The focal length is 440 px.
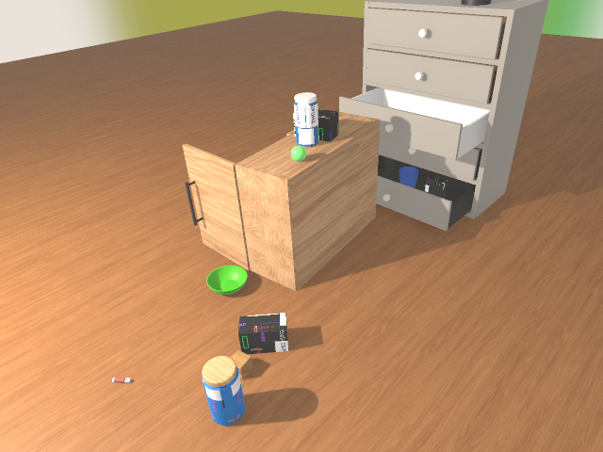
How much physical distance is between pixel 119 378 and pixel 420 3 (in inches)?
56.15

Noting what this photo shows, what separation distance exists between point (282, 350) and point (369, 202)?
2.187ft

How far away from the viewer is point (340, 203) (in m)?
1.41

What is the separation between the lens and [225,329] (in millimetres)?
1226

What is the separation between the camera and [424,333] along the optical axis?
46.29 inches

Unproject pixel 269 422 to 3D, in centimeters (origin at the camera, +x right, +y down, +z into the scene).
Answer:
(-7.0, 43.5, 98.4)

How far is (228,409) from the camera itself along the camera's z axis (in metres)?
0.95

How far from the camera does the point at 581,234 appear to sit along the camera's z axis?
150.8cm

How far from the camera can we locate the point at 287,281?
4.403 feet

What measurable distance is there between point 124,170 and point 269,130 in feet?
2.63

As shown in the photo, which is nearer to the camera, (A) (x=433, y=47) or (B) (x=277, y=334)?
(B) (x=277, y=334)

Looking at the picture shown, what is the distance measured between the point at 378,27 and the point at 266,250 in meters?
0.88

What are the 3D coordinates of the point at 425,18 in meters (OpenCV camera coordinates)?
(0.396, -0.664, 1.420)

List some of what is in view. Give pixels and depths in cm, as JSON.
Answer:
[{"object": "cube", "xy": [242, 363], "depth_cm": 107.2}, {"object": "box", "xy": [263, 333], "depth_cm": 110.9}, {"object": "bowl", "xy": [227, 280], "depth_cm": 139.6}, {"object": "jar", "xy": [223, 390], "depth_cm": 91.3}]

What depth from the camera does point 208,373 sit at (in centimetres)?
92.2

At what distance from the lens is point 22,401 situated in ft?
3.48

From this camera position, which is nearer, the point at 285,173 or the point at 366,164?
the point at 285,173

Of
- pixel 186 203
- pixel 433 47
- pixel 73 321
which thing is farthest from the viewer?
pixel 186 203
